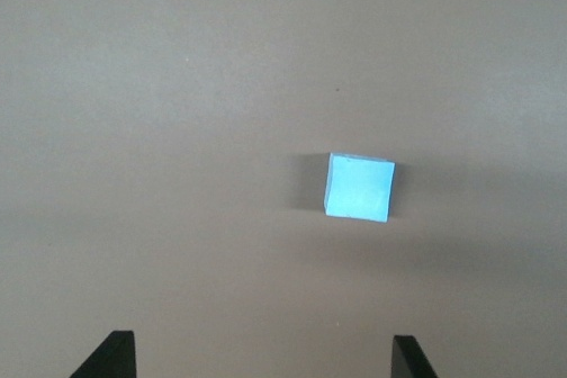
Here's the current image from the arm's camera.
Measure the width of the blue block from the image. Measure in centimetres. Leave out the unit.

6.4

